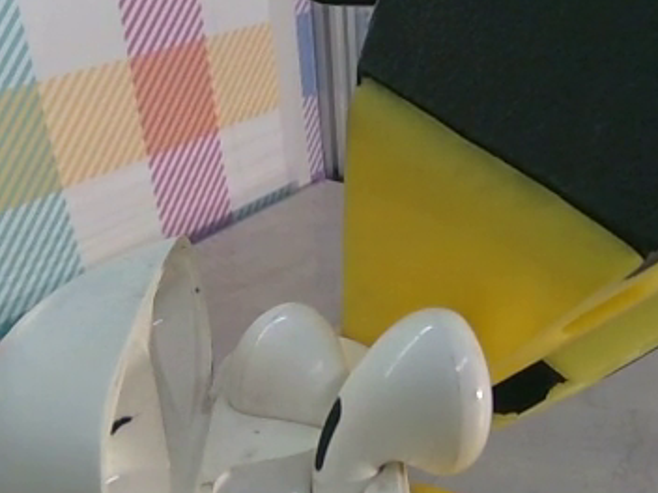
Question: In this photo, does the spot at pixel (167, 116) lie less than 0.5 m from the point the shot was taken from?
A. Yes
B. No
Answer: B

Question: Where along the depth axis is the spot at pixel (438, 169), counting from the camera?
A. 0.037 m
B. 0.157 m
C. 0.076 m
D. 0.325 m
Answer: C

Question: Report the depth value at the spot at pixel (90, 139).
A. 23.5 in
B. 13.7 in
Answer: A

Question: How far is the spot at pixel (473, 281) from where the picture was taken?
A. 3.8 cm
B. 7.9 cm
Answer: B

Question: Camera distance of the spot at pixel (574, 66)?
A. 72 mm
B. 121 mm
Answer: A

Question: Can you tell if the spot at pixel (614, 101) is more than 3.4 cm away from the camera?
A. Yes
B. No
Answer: A

